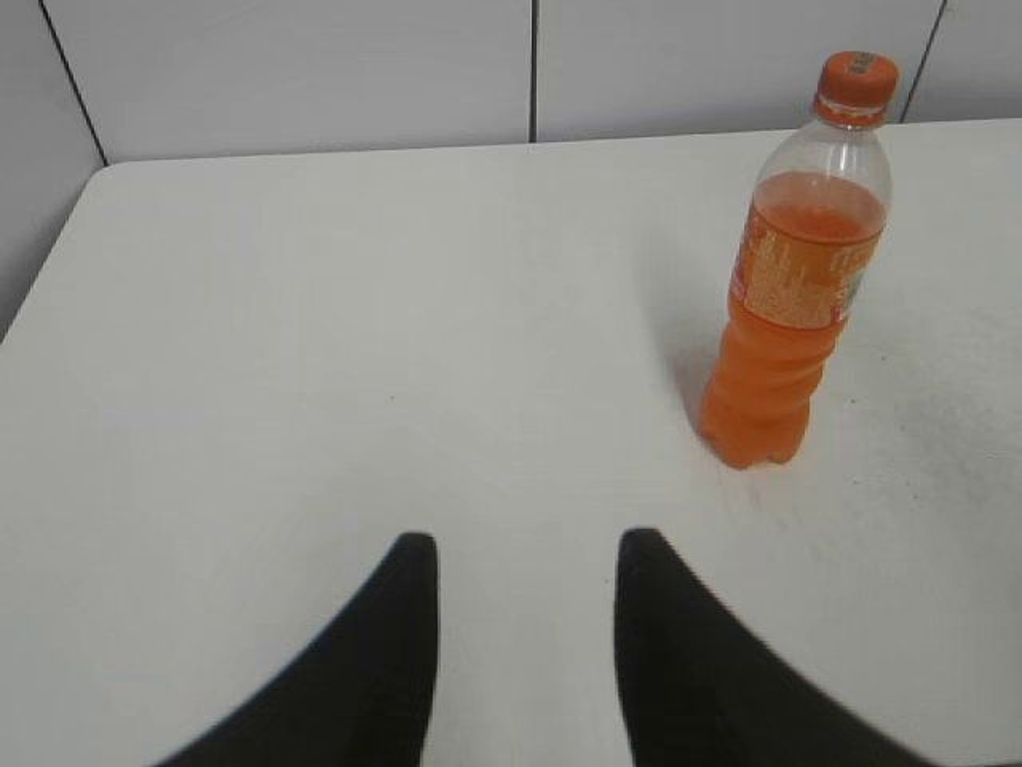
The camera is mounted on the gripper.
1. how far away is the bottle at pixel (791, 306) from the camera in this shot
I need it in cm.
38.2 cm
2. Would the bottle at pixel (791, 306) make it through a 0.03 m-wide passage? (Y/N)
N
